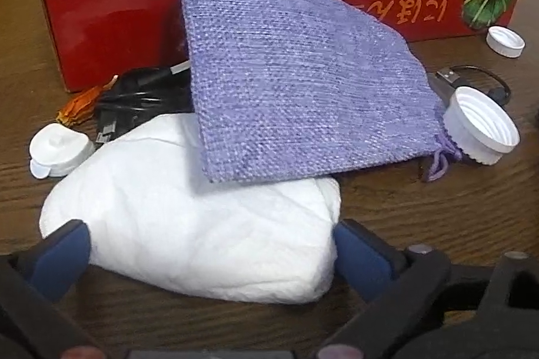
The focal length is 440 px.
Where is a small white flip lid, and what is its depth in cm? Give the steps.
Pixel: (59, 148)
Edge pixels: (30, 171), (79, 131)
Apparent size = √((79 - 30)² + (171 - 131)²) = 63 px
Physical size ≈ 2.8 cm
Distance from the camera = focal length · physical size / apparent size = 440 · 2.8 / 63 = 19.6 cm
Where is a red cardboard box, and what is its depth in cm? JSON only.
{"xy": [111, 11], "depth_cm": 20.3}
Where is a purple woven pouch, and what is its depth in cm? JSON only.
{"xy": [293, 76], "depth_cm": 16.7}
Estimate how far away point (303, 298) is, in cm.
13.7
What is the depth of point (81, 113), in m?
0.21
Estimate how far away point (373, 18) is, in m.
0.22
